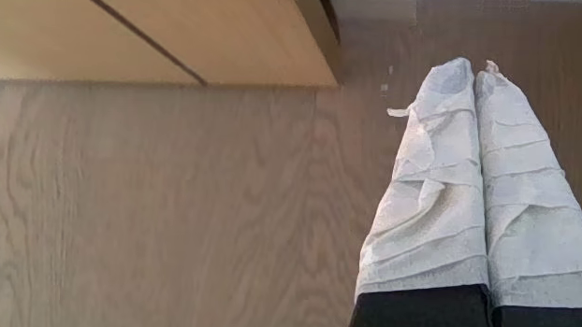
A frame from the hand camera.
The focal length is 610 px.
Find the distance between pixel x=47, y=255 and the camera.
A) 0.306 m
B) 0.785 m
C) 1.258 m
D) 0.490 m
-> B
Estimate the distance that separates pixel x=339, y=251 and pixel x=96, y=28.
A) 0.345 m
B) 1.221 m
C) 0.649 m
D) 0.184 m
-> A
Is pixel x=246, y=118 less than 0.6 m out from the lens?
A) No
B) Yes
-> A
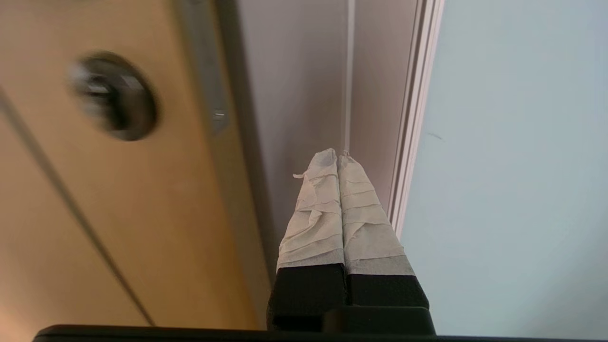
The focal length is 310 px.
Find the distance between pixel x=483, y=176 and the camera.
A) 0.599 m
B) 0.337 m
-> B
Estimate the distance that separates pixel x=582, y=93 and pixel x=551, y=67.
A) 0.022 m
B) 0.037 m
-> B
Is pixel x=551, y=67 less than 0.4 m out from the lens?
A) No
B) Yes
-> B
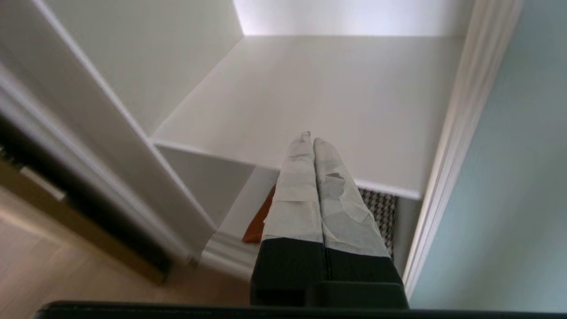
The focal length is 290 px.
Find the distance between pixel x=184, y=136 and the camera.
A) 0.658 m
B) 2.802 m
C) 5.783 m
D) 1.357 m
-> A
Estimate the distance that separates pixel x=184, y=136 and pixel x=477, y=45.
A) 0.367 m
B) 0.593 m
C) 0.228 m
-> B
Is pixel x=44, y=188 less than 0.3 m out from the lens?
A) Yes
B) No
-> B
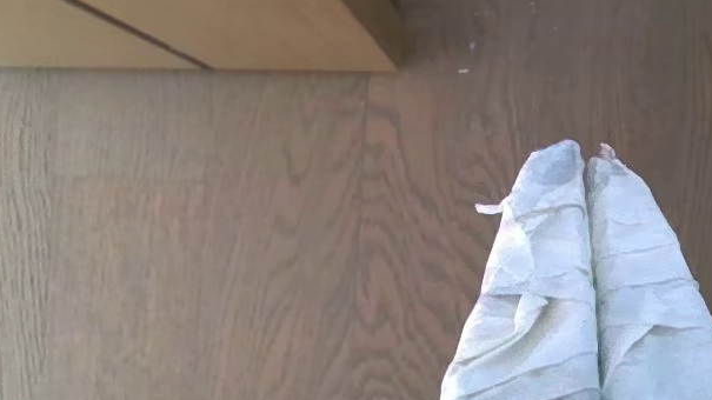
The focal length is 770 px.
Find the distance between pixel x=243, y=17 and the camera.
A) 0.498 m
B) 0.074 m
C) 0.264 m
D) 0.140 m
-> A
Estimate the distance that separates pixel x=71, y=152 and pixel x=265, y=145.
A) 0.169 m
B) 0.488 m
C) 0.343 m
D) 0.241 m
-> A
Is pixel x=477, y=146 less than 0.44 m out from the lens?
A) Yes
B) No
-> B
